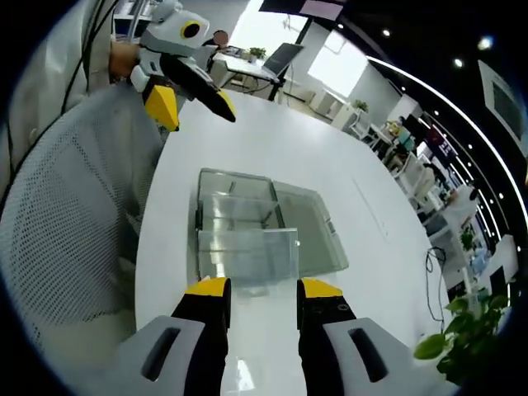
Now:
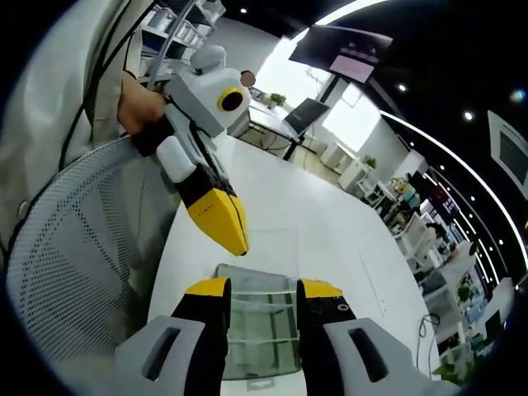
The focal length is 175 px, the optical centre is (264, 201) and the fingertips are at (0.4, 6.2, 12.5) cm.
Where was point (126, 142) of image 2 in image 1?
[114, 87]
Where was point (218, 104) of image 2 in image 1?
[180, 35]
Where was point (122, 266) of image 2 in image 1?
[116, 192]
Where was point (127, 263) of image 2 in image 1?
[120, 189]
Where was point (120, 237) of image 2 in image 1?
[113, 164]
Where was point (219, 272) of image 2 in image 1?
[201, 181]
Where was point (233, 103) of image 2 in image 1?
[192, 31]
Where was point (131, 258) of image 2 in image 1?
[124, 185]
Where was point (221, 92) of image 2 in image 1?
[181, 26]
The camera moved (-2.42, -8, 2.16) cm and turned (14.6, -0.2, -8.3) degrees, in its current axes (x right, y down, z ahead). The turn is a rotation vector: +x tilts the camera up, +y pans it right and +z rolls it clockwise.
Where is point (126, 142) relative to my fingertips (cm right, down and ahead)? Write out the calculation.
Match in image 1: (114, 87)
Lens distortion: too large to triangulate
Depth by eye ≈ 15.8 cm
Right of the camera ≈ -17.1 cm
Down from the camera ≈ -7.4 cm
From the fingertips = (right, down, depth) − fingertips = (-17.1, -7.4, 15.8) − (0.4, 6.2, 12.5) = (-17.5, -13.6, 3.3) cm
Would the fingertips close on that exact spot? no
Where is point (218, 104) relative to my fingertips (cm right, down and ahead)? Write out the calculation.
Match in image 1: (180, 35)
Lens distortion: too large to triangulate
Depth by eye ≈ 13.9 cm
Right of the camera ≈ -4.3 cm
Down from the camera ≈ -9.0 cm
From the fingertips = (right, down, depth) − fingertips = (-4.3, -9.0, 13.9) − (0.4, 6.2, 12.5) = (-4.7, -15.2, 1.4) cm
Would the fingertips close on that exact spot? no
